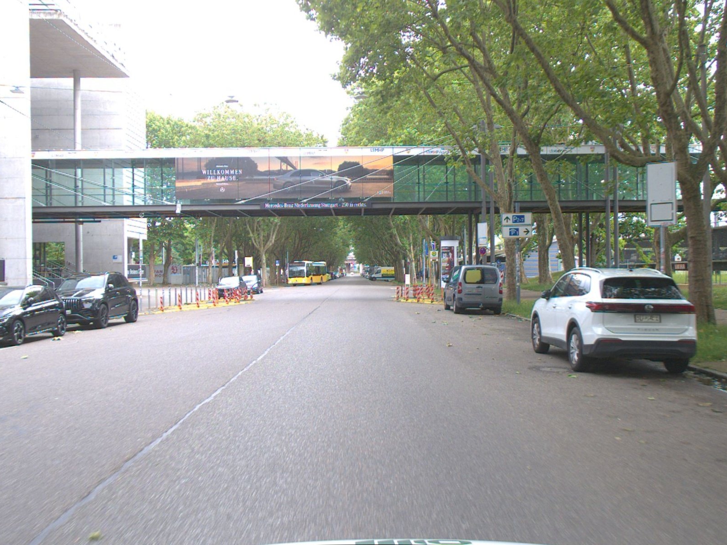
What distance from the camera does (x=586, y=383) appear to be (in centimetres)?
1044

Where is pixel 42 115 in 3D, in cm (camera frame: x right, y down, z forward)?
(-2137, -997, 4920)

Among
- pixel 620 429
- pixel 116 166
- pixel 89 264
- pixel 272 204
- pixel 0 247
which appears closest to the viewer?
pixel 620 429

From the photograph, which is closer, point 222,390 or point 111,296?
point 222,390

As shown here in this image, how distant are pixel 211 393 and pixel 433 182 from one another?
3206cm

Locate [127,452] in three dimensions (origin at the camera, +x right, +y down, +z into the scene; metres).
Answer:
(-2.05, 1.49, 6.41)

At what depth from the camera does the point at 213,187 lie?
40.4 m

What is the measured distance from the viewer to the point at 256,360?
1297cm

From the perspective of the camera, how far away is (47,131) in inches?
1934

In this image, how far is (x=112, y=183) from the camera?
49.2m

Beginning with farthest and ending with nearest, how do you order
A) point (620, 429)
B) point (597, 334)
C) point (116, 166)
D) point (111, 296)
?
point (116, 166), point (111, 296), point (597, 334), point (620, 429)

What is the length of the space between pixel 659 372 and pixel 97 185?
113 feet

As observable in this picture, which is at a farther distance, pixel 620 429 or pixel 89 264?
pixel 89 264

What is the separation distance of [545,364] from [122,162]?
119ft

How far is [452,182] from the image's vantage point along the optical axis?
133ft

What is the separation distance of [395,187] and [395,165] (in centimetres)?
124

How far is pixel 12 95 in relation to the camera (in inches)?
1356

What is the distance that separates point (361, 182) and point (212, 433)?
3401cm

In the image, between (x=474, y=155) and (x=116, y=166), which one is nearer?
(x=474, y=155)

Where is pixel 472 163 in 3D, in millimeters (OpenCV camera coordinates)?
(5037, -4784, 33630)

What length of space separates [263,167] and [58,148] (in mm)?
17343

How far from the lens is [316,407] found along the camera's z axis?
332 inches

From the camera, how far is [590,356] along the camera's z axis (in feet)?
38.3
